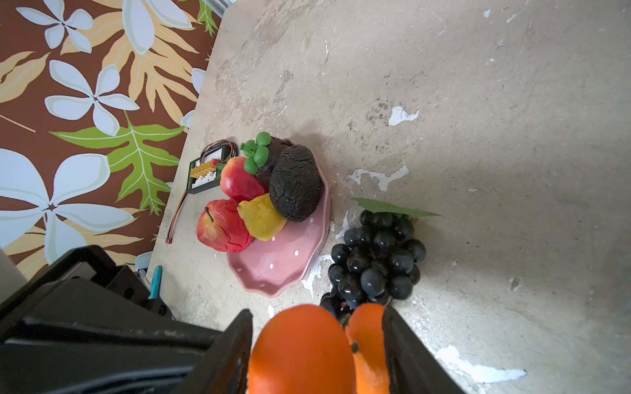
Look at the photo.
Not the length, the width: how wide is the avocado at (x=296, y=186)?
5.7 cm.
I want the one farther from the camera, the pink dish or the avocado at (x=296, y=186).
The pink dish.
